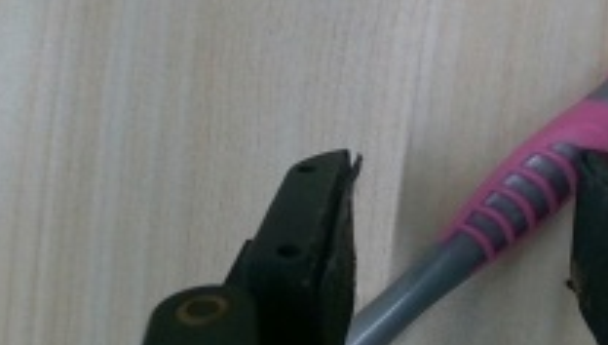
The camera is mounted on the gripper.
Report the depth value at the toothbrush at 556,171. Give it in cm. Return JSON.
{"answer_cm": 10.7}
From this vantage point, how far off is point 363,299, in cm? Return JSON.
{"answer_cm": 13.1}
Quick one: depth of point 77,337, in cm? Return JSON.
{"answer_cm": 15.8}
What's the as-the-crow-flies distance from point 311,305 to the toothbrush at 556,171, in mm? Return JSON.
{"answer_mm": 57}
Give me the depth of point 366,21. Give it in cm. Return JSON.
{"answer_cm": 12.7}
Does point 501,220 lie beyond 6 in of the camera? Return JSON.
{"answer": false}
